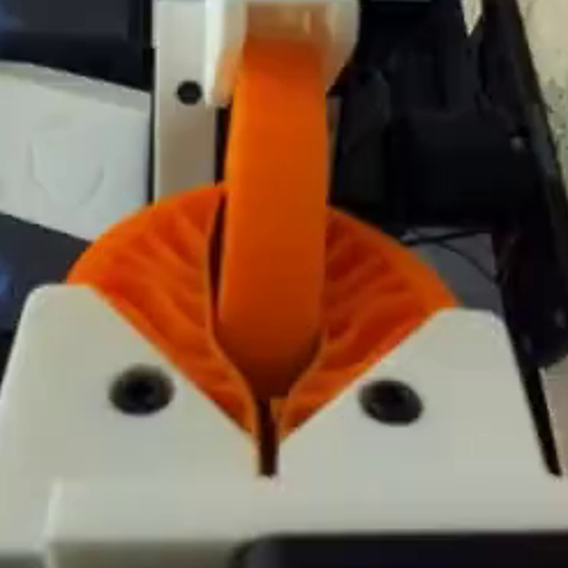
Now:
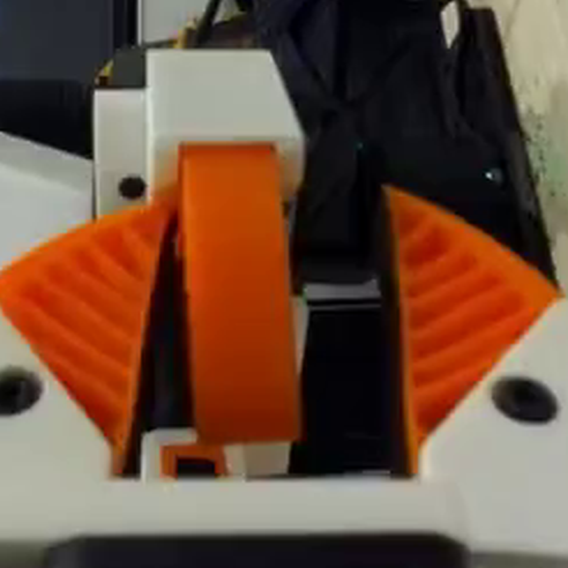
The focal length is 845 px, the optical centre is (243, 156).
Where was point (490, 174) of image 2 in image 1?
[514, 140]
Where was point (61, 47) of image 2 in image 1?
hidden
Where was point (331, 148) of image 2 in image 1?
[365, 101]
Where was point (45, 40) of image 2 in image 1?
hidden
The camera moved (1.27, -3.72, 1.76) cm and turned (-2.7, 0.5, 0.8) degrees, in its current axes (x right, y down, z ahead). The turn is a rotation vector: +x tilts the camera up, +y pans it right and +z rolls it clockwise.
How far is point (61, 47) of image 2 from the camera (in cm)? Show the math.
Same point in image 1: hidden, so can't triangulate
Estimated depth ≈ 222.0 cm
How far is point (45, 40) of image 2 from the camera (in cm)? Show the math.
Same point in image 1: hidden, so can't triangulate
Estimated depth ≈ 222.0 cm
